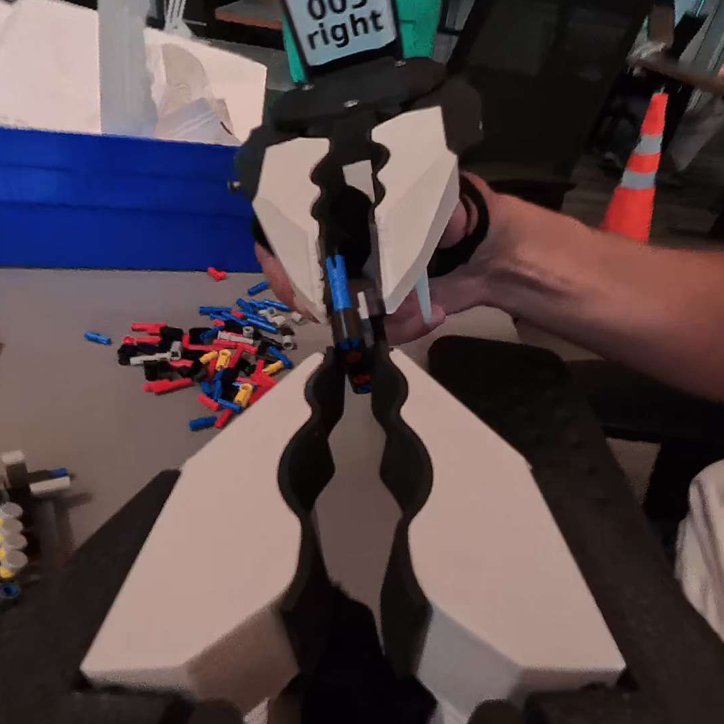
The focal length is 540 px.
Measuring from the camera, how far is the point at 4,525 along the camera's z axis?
19.8 centimetres

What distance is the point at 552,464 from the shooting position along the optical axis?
0.292 meters

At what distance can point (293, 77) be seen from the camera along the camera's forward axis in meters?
1.238

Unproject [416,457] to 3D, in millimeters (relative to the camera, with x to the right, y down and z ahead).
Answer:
(10, 19, 99)

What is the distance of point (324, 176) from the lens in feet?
0.641

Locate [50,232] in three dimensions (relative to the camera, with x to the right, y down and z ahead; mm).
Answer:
(-231, -91, 417)

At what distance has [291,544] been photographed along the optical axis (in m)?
0.078

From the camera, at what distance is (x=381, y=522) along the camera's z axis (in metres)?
0.268

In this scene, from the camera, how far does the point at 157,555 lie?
77mm

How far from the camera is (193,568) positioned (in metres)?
0.074

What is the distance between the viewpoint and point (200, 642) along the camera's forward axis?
0.063m
